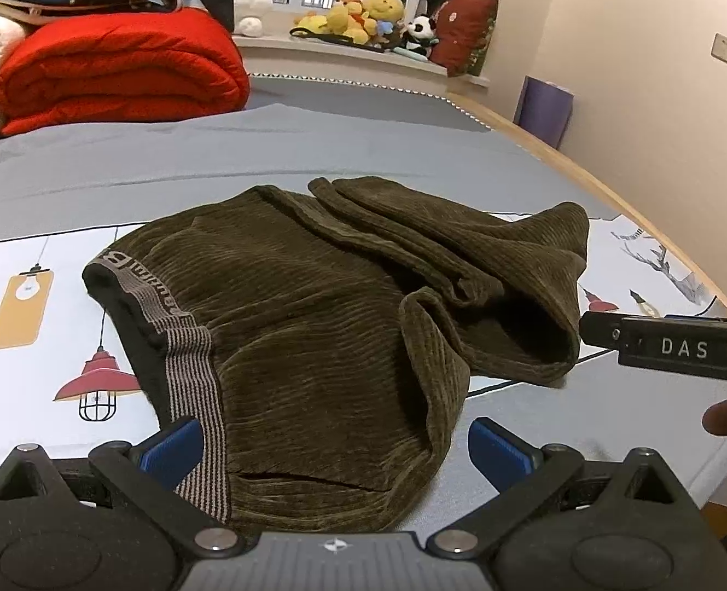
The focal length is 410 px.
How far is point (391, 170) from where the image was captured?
0.729 m

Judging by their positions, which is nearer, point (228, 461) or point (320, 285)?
point (228, 461)

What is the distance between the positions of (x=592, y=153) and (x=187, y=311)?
1529 millimetres

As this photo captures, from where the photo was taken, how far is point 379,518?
0.736ft

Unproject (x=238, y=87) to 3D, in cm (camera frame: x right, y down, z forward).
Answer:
(-26.3, -46.0, 77.8)

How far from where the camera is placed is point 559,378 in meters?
0.392

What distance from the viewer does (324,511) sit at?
0.228m

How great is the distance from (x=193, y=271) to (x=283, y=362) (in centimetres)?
13.2

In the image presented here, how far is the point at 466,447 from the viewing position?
11.86 inches

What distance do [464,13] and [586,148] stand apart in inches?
27.85

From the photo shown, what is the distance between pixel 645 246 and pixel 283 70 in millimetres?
1233

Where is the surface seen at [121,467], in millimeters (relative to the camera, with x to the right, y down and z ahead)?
(-54, 38, 74)

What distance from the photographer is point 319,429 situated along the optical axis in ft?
0.901

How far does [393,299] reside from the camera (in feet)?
1.289

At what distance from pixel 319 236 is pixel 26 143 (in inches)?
26.75

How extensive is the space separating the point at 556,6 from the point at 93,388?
1.940 meters

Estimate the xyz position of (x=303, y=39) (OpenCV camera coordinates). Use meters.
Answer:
(-0.209, -0.973, 1.310)

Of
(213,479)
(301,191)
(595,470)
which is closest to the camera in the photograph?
(595,470)

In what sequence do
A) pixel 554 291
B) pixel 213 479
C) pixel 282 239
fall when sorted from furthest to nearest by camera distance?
pixel 282 239 → pixel 554 291 → pixel 213 479

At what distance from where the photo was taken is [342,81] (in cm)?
135.1

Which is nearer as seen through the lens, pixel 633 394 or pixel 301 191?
pixel 633 394

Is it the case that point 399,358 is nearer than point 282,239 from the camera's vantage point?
Yes

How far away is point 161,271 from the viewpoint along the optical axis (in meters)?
0.354
